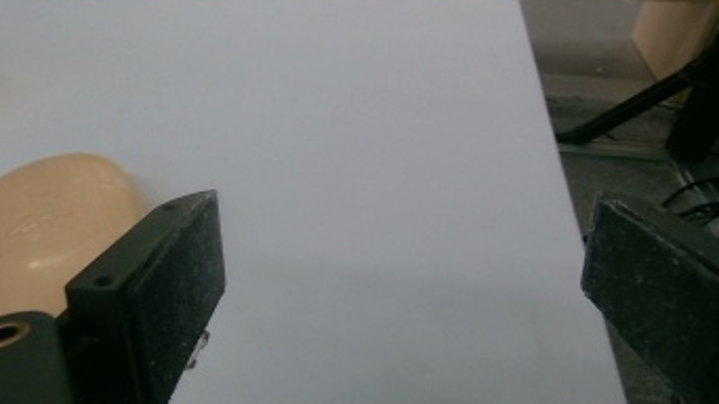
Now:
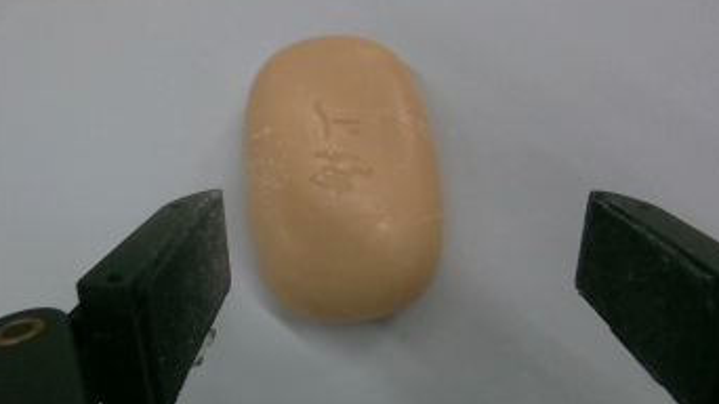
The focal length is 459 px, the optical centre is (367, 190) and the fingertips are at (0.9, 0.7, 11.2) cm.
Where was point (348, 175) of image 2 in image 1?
[51, 220]
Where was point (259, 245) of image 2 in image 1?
out of view
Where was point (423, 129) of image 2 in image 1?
[124, 184]
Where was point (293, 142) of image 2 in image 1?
[2, 218]
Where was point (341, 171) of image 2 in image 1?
[45, 220]
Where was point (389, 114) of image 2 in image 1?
[89, 179]
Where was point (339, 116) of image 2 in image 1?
[44, 191]
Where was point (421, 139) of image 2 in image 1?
[119, 187]
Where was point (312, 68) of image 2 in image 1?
[23, 174]
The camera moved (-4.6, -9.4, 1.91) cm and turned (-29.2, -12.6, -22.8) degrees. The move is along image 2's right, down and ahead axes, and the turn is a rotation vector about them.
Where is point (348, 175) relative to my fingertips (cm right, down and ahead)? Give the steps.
Same point in image 1: (51, 220)
Lens distortion: small
Without the rotation = (51, 220) rotated by (29.2, 12.6, 22.8) degrees = (204, -129)
Parallax in y = -129 − 175 = -304 px
Pixels from centre = -129 − 190 = -319 px
Depth = (focal length × move down − pixels from centre × move ahead) ÷ parallax = (459 × (-9.4) − (-319) × 1.91) ÷ (-304) = (-4314.6 − (-609.29)) ÷ (-304) = -3705.31 ÷ (-304) = 12.2 cm
Right of the camera = (x − centre x) × depth ÷ focal length = (348 − 367) × 12.2 ÷ 459 = -0.5 cm
Down from the camera = (y − centre y) × depth ÷ focal length = (175 − 190) × 12.2 ÷ 459 = -0.4 cm
Offset = (right, down, depth) − fingertips = (-0.5, -0.4, 12.2) − (0.9, 0.7, 11.2) = (-1.4, -1.1, 1.0) cm
Would closing now pinch that exact spot? maybe
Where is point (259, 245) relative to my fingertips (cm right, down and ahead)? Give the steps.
Same point in image 1: out of view, so can't triangulate
Depth by eye ≈ 12.4 cm
Right of the camera = (x − centre x) × depth ÷ focal length = (259 − 367) × 12.4 ÷ 459 = -2.9 cm
Down from the camera = (y − centre y) × depth ÷ focal length = (245 − 190) × 12.4 ÷ 459 = 1.5 cm
Offset = (right, down, depth) − fingertips = (-2.9, 1.5, 12.4) − (0.9, 0.7, 11.2) = (-3.8, 0.8, 1.2) cm
Would closing now pinch that exact spot? maybe
